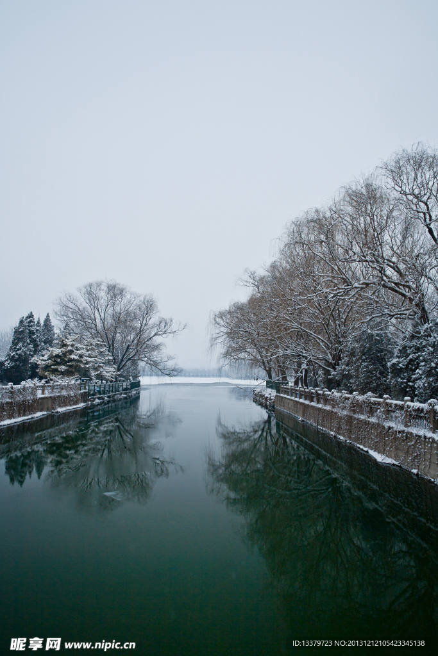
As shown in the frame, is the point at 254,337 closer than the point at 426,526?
No

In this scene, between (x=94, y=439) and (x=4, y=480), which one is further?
(x=94, y=439)

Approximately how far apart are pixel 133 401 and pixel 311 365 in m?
18.3

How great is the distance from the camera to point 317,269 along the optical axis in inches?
731

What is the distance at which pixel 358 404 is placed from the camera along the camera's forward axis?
1134 cm

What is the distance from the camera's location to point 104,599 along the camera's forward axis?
12.3 feet

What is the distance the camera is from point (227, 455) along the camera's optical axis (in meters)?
10.8

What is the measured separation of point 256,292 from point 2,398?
17.8 metres

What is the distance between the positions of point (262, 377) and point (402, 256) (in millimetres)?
36011

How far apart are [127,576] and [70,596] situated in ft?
2.05

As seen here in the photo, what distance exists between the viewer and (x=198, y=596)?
3877 millimetres

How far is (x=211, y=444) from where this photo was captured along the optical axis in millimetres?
12250

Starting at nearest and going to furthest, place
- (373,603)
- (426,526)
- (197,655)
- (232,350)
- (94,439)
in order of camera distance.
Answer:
1. (197,655)
2. (373,603)
3. (426,526)
4. (94,439)
5. (232,350)

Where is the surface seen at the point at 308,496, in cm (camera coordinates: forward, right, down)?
(712, 159, 301)

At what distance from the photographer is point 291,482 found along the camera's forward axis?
8.05 metres

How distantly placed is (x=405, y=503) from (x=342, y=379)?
35.6 ft

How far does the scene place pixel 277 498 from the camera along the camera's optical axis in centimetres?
702

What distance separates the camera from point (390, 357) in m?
14.1

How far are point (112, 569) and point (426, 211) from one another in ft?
41.3

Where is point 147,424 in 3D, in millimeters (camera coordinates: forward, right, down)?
(17234, -3105, 4173)

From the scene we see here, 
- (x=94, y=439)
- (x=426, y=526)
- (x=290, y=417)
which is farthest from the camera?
(x=290, y=417)

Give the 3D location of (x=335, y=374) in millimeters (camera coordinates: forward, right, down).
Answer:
(17094, 5005, 1994)
